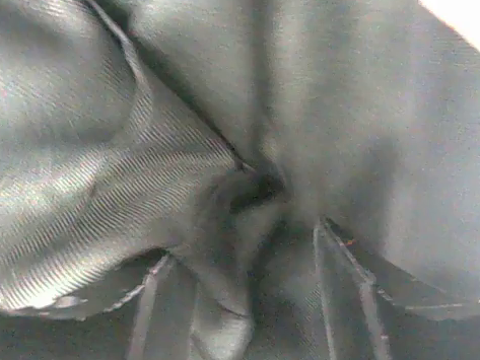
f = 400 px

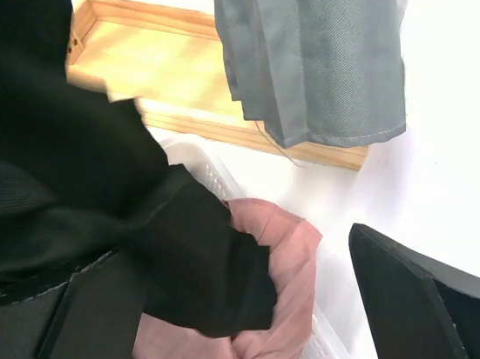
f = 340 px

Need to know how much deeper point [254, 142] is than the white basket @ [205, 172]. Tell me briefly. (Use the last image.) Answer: My estimate is 0.097 meters.
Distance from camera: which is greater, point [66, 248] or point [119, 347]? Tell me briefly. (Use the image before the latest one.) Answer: It would be point [66, 248].
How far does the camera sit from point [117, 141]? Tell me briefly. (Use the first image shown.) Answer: It's roughly 0.134 meters from the lens.
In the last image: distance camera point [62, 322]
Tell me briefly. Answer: Estimated at 0.079 meters.
